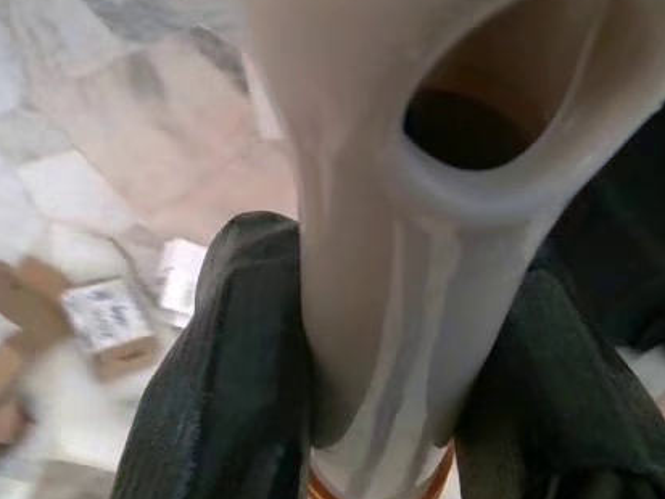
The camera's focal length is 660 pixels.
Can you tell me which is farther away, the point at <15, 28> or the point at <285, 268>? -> the point at <15, 28>
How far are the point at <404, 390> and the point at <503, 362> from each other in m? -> approximately 0.011 m
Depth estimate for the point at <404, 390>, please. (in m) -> approximately 0.070 m
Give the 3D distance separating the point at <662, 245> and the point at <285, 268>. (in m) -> approximately 0.958 m
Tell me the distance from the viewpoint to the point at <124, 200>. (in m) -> approximately 1.003 m
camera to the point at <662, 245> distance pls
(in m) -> approximately 0.914 m
